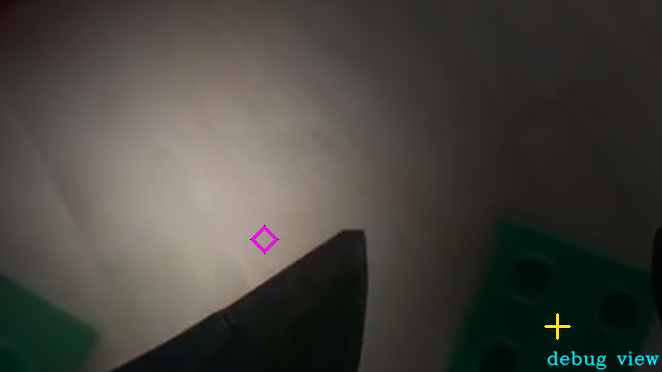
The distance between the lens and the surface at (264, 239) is 5.7 in.
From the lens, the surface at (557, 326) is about 4.4 in away.
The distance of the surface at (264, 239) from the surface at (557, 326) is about 2.5 in.
